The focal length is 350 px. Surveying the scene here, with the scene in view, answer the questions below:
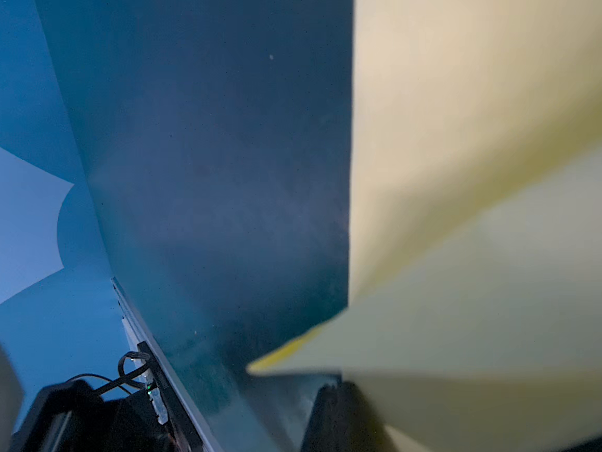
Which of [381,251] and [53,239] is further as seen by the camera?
[53,239]

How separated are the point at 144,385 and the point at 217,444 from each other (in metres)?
0.190

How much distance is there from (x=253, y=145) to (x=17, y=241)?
24.43 inches

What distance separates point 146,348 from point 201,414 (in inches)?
7.29

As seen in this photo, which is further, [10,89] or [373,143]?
[10,89]

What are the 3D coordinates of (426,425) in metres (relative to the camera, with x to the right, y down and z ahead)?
(0.028, 0.041, 0.078)

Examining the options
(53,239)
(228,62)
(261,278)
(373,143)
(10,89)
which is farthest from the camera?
(53,239)

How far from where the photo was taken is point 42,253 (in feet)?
1.921

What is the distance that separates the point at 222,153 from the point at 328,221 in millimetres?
52

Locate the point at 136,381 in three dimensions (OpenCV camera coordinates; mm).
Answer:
(-192, 170, 442)

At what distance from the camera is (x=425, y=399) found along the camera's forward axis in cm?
7.6

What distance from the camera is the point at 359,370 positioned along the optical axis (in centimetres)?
9.0

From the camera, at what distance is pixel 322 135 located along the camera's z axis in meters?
0.077

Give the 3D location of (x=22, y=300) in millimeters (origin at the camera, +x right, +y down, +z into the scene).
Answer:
(-427, 106, 585)

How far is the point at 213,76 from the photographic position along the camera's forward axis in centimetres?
11.1

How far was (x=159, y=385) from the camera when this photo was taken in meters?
0.398

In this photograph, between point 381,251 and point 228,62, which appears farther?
point 228,62

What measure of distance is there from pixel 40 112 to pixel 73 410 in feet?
1.794

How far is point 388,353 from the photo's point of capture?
3.16 inches

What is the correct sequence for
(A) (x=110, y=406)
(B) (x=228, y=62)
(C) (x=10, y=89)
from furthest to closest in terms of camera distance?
(C) (x=10, y=89)
(A) (x=110, y=406)
(B) (x=228, y=62)

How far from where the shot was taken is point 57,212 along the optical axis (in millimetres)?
583

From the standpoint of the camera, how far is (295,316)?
0.375 feet

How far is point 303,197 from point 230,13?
0.050 metres
